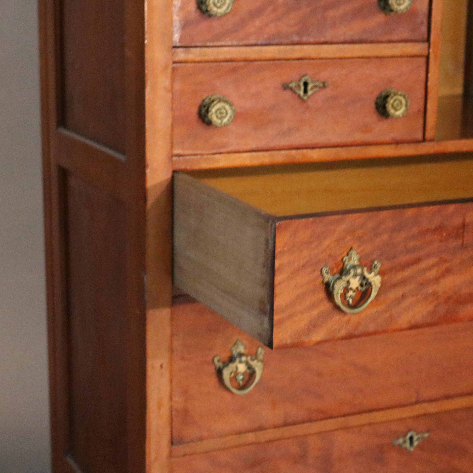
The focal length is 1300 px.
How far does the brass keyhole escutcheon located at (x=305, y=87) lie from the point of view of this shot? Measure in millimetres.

1851

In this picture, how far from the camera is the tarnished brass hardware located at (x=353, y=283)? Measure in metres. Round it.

1.61

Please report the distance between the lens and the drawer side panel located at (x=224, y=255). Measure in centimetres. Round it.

165

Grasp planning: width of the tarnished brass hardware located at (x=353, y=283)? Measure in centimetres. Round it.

7

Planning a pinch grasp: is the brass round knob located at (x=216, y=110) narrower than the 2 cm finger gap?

no

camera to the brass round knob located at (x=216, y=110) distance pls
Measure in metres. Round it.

1.80

